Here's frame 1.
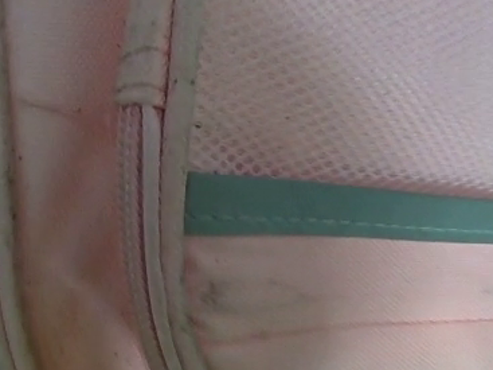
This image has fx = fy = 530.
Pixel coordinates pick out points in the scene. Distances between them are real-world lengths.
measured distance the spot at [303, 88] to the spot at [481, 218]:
2 inches
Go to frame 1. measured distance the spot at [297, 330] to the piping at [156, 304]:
1 inch
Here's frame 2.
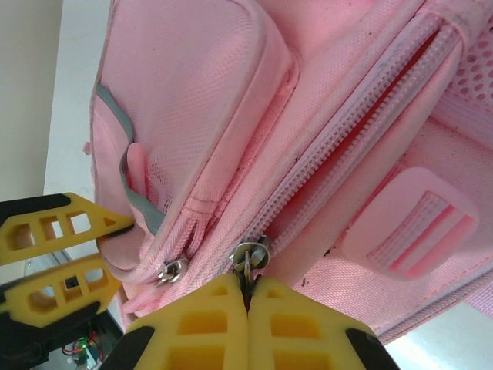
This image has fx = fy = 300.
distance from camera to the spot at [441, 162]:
5 inches
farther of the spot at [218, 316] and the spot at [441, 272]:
The spot at [441, 272]
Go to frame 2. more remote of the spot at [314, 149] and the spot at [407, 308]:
The spot at [407, 308]
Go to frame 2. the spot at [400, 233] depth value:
5 inches
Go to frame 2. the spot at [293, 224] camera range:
4 inches
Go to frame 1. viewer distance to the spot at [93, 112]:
3 inches
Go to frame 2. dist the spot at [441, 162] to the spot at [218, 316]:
4 inches
